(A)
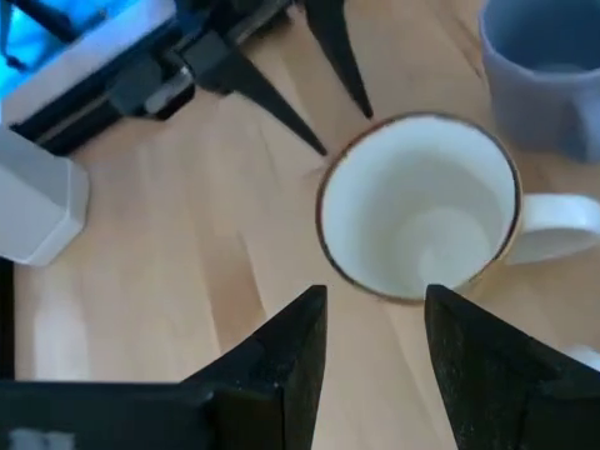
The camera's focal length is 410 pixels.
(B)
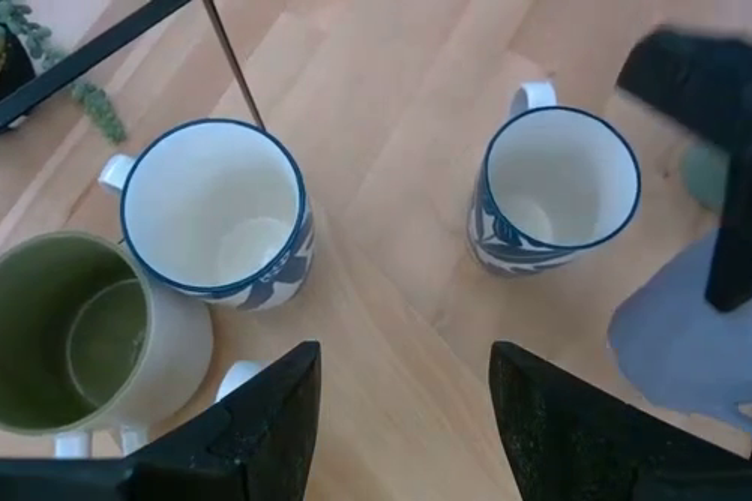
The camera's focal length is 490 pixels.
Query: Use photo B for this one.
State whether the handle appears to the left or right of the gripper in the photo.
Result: left
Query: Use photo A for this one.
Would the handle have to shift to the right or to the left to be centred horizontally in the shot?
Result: left
